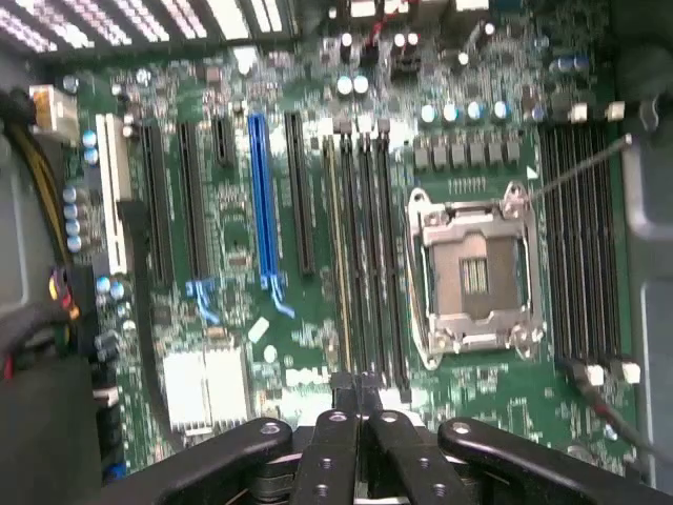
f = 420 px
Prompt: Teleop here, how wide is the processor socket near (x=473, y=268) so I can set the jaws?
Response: Maybe 7.5 centimeters.

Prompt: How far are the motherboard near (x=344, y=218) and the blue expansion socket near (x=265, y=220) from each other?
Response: It's about 4.5 centimeters.

